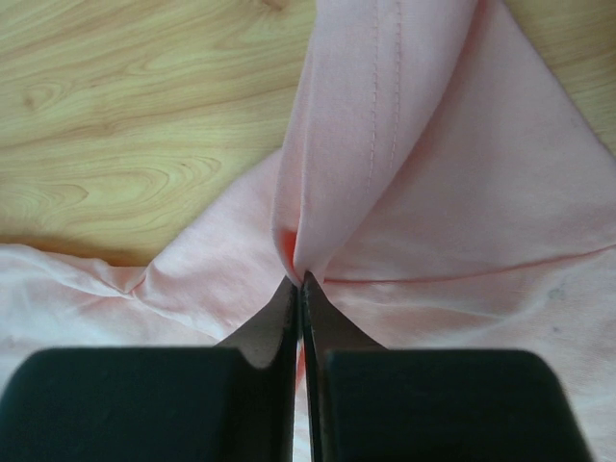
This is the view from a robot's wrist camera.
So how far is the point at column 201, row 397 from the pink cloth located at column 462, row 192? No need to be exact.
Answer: 12 centimeters
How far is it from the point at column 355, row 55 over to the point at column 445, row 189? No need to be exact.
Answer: 5 centimeters
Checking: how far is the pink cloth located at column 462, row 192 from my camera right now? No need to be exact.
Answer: 13 centimeters
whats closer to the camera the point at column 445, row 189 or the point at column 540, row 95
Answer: the point at column 540, row 95
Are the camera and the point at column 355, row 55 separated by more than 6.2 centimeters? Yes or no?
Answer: yes
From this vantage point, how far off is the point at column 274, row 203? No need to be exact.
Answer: 16 centimeters
